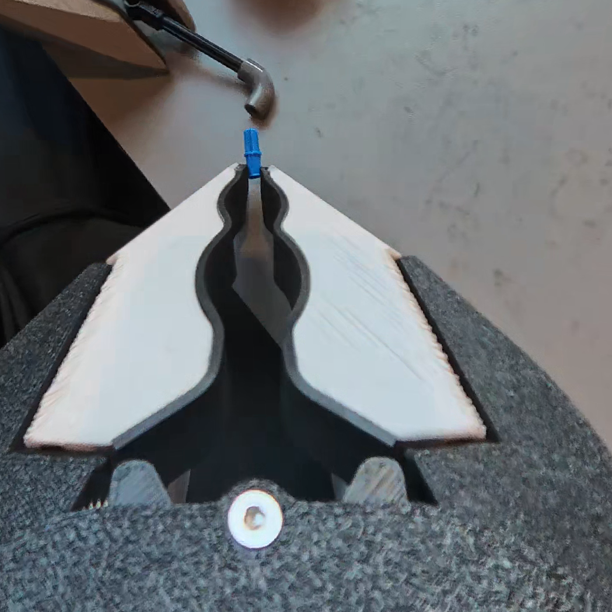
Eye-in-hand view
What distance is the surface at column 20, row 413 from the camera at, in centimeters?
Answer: 6.7cm.
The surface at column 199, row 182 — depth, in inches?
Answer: 6.1in.
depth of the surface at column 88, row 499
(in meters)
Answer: 0.061m.
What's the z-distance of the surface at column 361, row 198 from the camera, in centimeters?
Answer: 15.1cm.
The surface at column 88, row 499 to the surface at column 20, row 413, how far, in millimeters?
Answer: 17mm.
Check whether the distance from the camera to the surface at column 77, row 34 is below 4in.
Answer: Nope.
